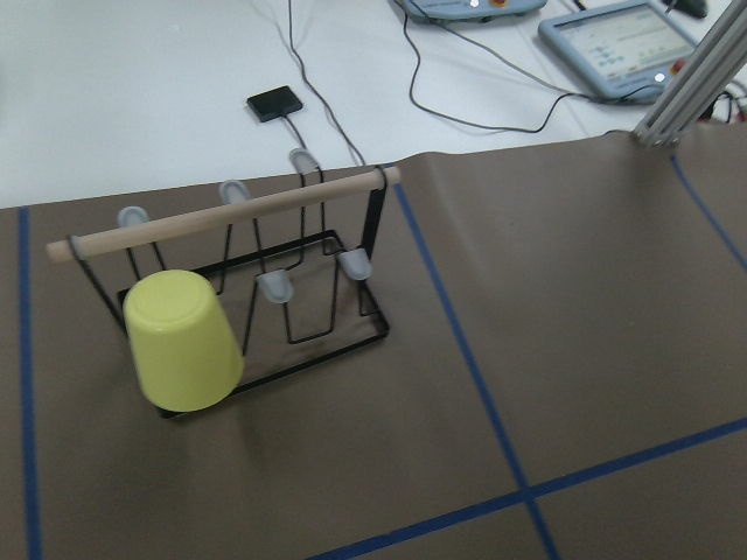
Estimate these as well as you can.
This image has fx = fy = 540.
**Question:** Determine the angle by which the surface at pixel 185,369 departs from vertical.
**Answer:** 21°

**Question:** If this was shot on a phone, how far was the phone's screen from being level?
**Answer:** 31°

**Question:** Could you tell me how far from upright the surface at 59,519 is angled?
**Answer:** 90°

